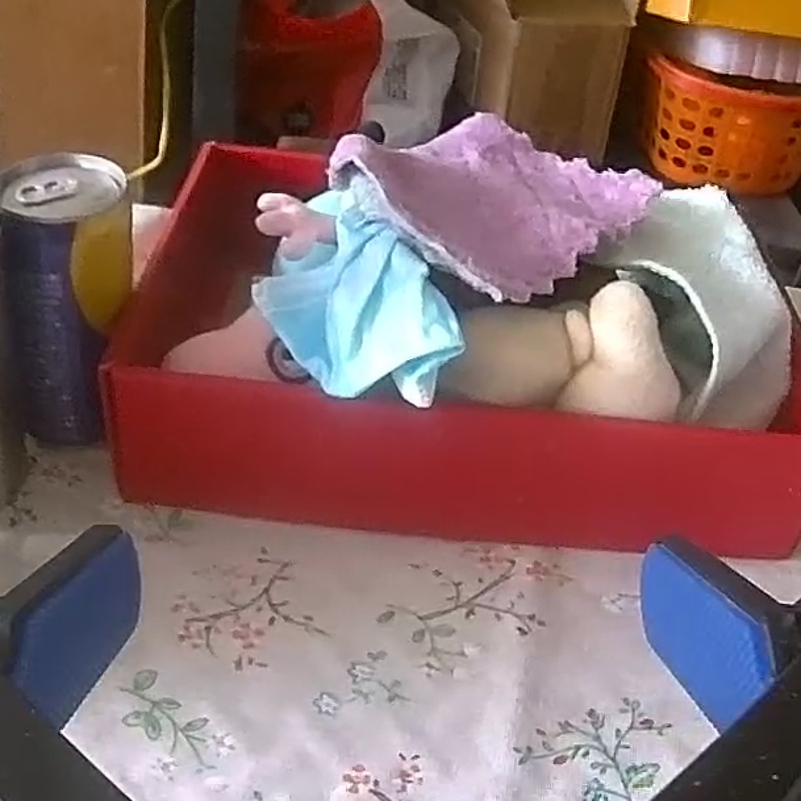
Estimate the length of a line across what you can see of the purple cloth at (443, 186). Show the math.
Real size ≈ 10.6 cm
Edge pixels: (338, 144), (600, 249)
Size in the image = √((600 − 338)² + (249 − 144)²) = 282 px
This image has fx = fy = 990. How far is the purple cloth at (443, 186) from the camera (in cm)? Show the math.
Depth = focal length × real size ÷ size in the image = 990 × 10.6 ÷ 282 = 37.2 cm
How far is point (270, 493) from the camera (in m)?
0.37
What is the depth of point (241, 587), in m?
0.35
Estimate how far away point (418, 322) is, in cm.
32.3
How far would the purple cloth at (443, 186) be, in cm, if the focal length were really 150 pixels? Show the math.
Depth = focal length × real size ÷ size in the image = 150 × 10.6 ÷ 282 = 5.6 cm
